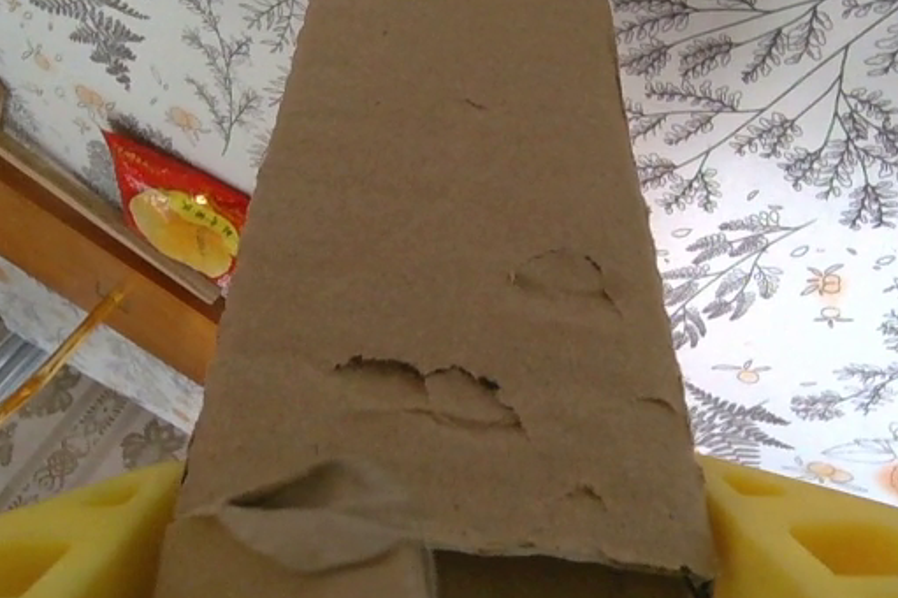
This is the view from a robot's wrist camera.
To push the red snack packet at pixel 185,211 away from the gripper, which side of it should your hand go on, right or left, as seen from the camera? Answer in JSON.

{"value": "right"}

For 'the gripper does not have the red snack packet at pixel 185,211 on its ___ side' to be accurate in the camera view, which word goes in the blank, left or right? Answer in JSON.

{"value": "right"}

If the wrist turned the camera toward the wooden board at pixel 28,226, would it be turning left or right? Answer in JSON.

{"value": "left"}

